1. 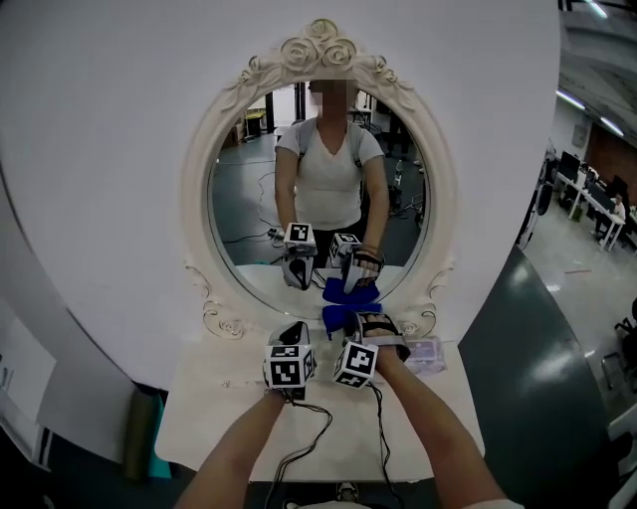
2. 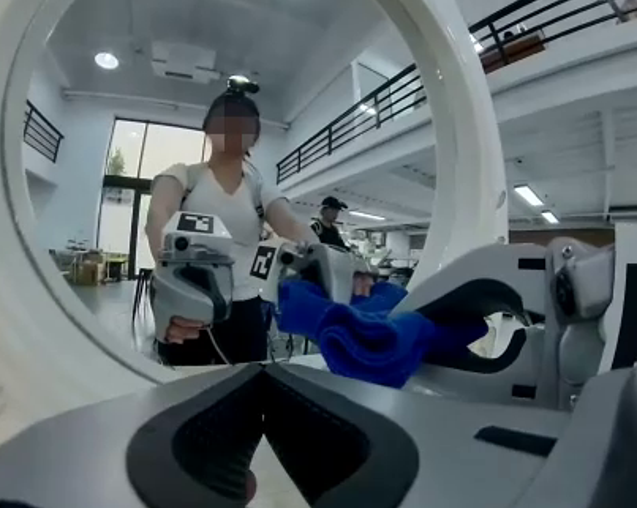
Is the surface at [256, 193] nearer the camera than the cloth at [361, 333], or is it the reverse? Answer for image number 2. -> the cloth at [361, 333]
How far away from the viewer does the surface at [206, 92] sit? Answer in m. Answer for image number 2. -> around 4.63 m
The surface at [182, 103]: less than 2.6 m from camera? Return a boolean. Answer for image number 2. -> false
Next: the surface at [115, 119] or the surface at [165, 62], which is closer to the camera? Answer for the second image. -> the surface at [165, 62]
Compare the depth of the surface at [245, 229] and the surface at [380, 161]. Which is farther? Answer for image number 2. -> the surface at [380, 161]
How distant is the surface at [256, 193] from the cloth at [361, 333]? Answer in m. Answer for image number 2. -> around 0.68 m
